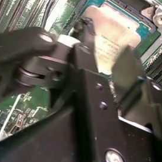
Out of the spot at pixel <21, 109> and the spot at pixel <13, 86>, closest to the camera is the spot at pixel <13, 86>.
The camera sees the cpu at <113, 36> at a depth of 0.153 m.
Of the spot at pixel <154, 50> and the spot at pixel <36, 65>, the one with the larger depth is the spot at pixel <154, 50>.
